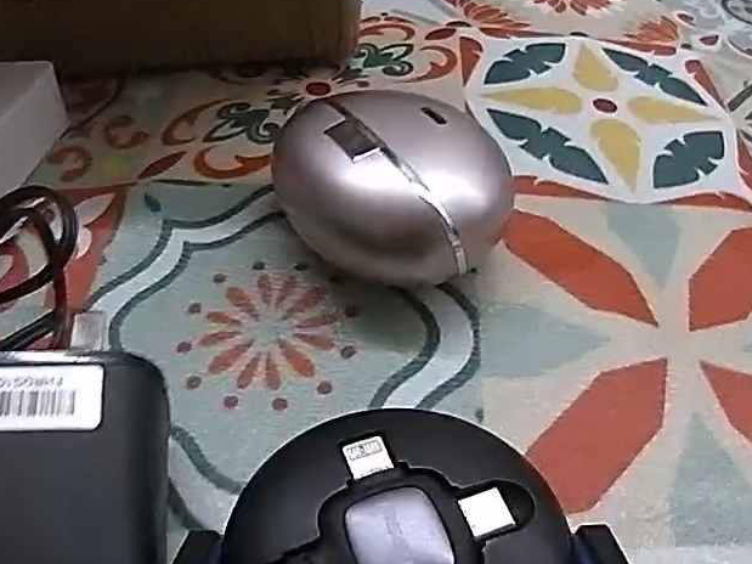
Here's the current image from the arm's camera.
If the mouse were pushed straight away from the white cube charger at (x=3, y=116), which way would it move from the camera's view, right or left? right
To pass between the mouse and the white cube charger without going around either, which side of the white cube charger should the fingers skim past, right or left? right
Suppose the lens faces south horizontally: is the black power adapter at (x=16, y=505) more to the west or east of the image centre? east
